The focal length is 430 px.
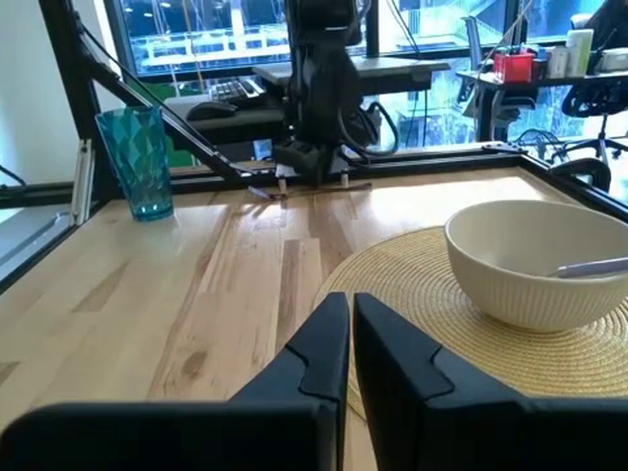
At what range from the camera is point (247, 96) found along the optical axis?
113.3cm

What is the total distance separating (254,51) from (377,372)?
3.921 m

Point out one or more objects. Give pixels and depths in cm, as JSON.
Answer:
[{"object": "cream bowl", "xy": [542, 255], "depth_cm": 40.1}, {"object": "silver spoon", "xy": [620, 262], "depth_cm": 29.4}, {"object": "teal cup", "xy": [134, 165], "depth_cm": 60.7}]

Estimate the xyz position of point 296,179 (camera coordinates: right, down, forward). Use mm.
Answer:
(-31, -97, 739)

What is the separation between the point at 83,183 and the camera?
0.686 m

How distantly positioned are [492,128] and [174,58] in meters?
2.634

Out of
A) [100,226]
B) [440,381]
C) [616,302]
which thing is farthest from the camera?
[100,226]

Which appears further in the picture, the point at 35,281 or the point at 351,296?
the point at 35,281

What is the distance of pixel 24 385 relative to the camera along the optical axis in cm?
33.2

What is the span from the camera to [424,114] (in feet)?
10.759

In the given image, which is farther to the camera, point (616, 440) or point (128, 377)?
point (128, 377)

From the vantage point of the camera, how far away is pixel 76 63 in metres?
0.651

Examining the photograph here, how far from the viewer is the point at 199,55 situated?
3611mm

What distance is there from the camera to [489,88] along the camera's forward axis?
2.691 meters

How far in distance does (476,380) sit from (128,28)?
414.5 centimetres

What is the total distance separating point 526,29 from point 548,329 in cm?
374.6

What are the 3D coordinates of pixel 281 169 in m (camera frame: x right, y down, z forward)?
(-0.057, -0.116, 0.749)

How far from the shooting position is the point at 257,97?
44.43 inches
